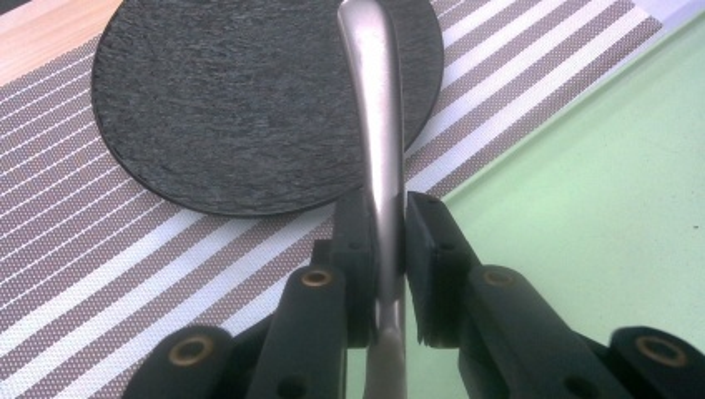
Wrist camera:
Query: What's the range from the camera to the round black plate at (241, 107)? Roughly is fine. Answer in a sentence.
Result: In camera coordinates, the round black plate at (241, 107) has a depth of 22 cm.
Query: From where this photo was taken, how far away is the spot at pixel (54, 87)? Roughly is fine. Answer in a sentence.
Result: The camera is separated from the spot at pixel (54, 87) by 23 cm.
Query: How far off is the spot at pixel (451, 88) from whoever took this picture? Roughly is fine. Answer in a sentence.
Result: The spot at pixel (451, 88) appears at a camera distance of 23 cm.
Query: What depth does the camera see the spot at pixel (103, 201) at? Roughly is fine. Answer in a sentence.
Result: The depth of the spot at pixel (103, 201) is 21 cm.
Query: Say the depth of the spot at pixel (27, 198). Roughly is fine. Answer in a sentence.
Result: The spot at pixel (27, 198) sits 21 cm from the camera.
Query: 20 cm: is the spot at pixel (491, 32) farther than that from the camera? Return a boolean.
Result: true
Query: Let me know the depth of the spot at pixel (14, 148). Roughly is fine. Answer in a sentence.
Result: Seen from the camera, the spot at pixel (14, 148) lies at a depth of 22 cm.
